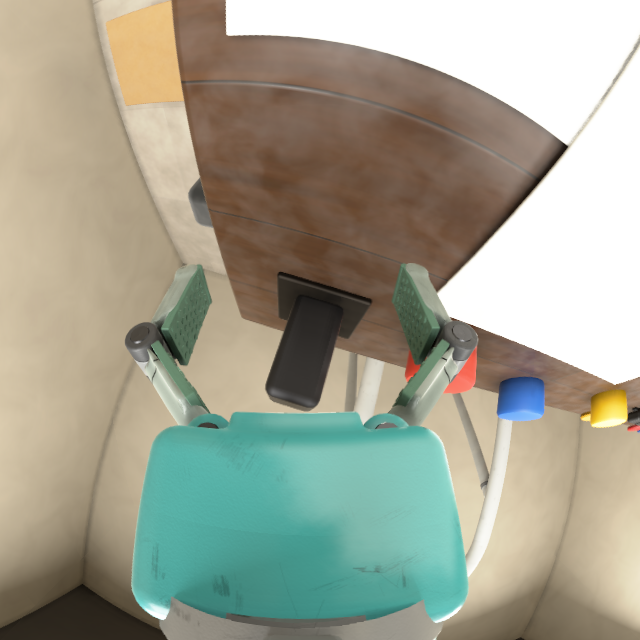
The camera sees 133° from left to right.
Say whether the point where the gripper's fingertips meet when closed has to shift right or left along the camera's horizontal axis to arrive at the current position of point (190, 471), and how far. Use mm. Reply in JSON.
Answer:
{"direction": "left", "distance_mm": 17}

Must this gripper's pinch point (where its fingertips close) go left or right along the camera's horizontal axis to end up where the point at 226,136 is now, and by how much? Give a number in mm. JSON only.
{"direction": "left", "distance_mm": 62}

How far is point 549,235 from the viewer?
0.149 m

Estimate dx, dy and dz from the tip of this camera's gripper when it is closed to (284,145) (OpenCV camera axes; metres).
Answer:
(-0.016, -0.106, 0.034)

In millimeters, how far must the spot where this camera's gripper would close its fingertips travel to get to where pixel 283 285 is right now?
209

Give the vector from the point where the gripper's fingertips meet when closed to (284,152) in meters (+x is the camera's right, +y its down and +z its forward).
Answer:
(-0.017, -0.103, 0.040)

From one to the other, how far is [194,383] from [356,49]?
1.886m

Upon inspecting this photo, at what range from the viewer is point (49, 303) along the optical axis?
32.17 inches

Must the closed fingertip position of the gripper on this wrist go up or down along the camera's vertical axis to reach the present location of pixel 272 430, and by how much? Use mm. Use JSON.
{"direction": "down", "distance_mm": 45}

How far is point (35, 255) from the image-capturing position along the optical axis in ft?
2.205

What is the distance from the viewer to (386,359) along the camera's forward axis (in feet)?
1.632

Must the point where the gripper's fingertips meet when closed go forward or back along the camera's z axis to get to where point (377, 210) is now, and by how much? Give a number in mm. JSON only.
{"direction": "forward", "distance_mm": 69}

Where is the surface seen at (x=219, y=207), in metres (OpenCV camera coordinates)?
(-0.100, -0.112, 0.246)

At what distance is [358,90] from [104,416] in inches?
82.42

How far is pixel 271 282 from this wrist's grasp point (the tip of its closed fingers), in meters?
0.231

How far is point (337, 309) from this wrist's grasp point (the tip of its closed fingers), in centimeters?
21.1

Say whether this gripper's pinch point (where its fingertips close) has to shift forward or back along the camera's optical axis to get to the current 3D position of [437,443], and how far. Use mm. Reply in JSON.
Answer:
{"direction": "back", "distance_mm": 81}

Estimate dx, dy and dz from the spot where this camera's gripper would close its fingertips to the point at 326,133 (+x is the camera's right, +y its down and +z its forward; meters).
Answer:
(0.014, -0.104, 0.019)

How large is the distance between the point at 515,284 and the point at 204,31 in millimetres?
316

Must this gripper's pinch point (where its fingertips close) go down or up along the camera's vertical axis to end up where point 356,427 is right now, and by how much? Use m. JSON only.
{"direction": "down", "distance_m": 0.045}
